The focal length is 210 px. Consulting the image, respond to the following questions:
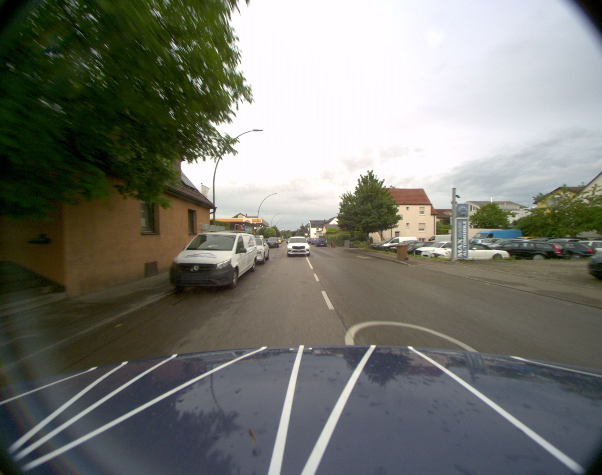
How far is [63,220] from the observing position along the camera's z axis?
524 cm

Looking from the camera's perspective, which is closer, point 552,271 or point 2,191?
point 2,191

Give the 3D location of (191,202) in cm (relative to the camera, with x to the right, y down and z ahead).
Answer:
(-607, -204, 1153)

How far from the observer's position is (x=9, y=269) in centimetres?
510

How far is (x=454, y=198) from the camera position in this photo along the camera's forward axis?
1252cm

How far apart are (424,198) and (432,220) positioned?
477cm

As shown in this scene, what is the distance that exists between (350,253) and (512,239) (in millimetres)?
18240

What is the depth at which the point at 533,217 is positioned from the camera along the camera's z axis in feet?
81.3

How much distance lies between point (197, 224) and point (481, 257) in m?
18.3

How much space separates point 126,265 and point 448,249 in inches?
720

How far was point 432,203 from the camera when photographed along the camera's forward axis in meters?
38.1

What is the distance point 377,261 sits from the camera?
15.6 meters

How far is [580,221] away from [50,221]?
126ft

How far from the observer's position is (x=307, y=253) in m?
17.0

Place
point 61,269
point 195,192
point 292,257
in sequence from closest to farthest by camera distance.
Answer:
point 61,269 < point 195,192 < point 292,257

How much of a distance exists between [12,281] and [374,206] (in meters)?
23.6

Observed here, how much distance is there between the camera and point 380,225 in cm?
2560

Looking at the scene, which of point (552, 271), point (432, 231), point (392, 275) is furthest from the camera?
point (432, 231)

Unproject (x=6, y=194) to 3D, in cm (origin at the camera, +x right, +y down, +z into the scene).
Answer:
(-494, -77, 353)

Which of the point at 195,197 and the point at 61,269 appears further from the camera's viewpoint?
the point at 195,197

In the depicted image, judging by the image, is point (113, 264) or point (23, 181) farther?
point (113, 264)

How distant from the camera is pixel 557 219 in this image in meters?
24.2

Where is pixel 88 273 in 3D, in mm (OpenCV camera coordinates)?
(-5947, 923, 5870)
